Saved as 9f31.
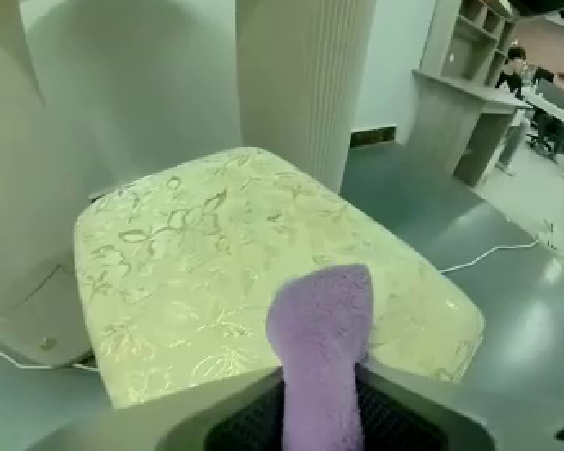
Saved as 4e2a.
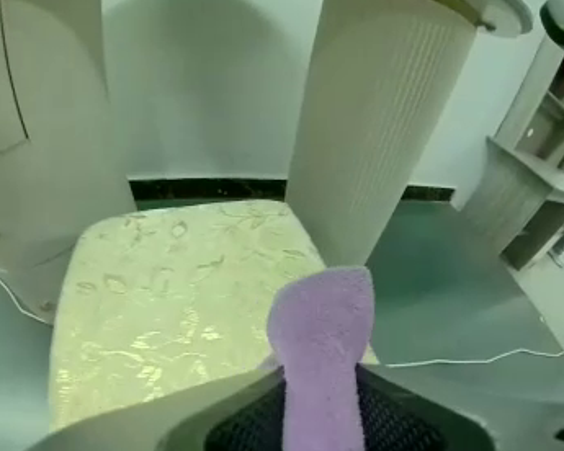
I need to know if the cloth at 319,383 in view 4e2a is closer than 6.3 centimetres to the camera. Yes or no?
no
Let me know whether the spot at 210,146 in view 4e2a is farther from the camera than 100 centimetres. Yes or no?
no
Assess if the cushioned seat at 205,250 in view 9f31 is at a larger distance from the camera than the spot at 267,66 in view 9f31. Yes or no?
no
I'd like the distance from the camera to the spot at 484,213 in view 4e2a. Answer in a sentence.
Looking through the camera, the spot at 484,213 in view 4e2a is about 108.7 centimetres away.
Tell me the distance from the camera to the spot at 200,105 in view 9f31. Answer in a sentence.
The spot at 200,105 in view 9f31 is at a depth of 80.8 centimetres.
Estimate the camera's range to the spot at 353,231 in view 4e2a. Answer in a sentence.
The distance from the camera to the spot at 353,231 in view 4e2a comes out to 54.9 centimetres.
